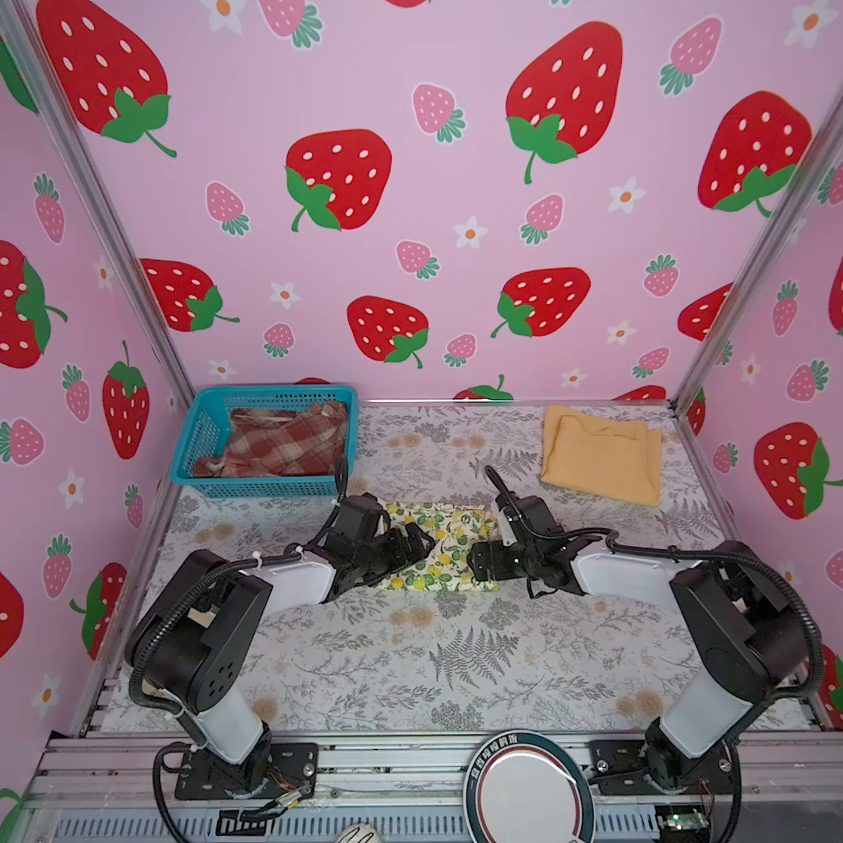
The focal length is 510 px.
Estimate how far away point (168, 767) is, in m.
0.744
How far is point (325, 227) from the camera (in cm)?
94.5
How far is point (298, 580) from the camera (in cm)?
61.3
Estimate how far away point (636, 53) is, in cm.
75.2
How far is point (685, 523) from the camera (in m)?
1.036
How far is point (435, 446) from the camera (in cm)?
116.6
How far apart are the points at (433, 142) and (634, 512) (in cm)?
78.7
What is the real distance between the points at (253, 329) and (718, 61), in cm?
92.9
